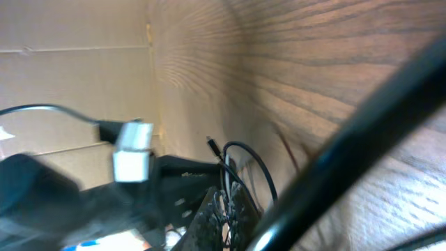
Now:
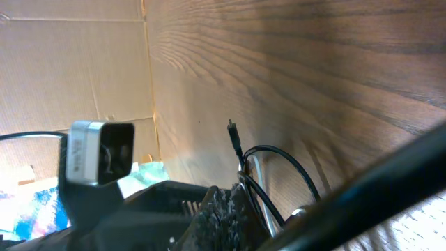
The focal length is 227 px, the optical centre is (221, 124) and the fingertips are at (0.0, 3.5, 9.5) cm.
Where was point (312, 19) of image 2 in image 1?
[267, 43]
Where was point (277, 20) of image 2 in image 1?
[246, 45]
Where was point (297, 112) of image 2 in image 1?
[264, 114]
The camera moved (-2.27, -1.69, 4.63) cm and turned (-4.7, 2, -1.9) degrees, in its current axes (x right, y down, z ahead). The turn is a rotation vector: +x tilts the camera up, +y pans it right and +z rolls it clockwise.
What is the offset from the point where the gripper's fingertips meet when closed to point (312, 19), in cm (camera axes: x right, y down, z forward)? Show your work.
Match in image 1: (267, 43)
Lens distortion: small
Corrected for the turn = (267, 43) rotated by (4.7, -2, 1.9) degrees = (263, 23)
Parallax in x = 263 - 312 = -49 px
Pixels from centre = 263 - 221 = 42 px
Depth = (focal length * move right - pixels from centre * move ahead) / parallax = (227 * (-2.27) - 42 * 4.63) / (-49) = (-515.29 - 194.46) / (-49) = -709.75 / (-49) = 14.5 cm
Right of the camera = (x - centre x) * depth / focal length = (312 - 221) * 14.5 / 227 = 5.8 cm
Down from the camera = (y - centre y) * depth / focal length = (19 - 124) * 14.5 / 227 = -6.7 cm
From the fingertips = (right, down, depth) - fingertips = (5.8, -6.7, 14.5) - (0.0, 3.5, 9.5) = (5.8, -10.2, 5.0) cm
Would the fingertips close on that exact spot? no
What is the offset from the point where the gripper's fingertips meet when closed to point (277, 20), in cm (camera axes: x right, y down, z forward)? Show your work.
Match in image 1: (246, 45)
Lens distortion: small
Corrected for the turn = (246, 45) rotated by (4.7, -2, 1.9) degrees = (242, 25)
Parallax in x = 242 - 277 = -35 px
Pixels from centre = 242 - 221 = 21 px
Depth = (focal length * move right - pixels from centre * move ahead) / parallax = (227 * (-2.27) - 21 * 4.63) / (-35) = (-515.29 - 97.23) / (-35) = -612.52 / (-35) = 17.5 cm
Right of the camera = (x - centre x) * depth / focal length = (277 - 221) * 17.5 / 227 = 4.3 cm
Down from the camera = (y - centre y) * depth / focal length = (20 - 124) * 17.5 / 227 = -8.0 cm
From the fingertips = (right, down, depth) - fingertips = (4.3, -8.0, 17.5) - (0.0, 3.5, 9.5) = (4.3, -11.5, 8.0) cm
Would the fingertips close on that exact spot? no
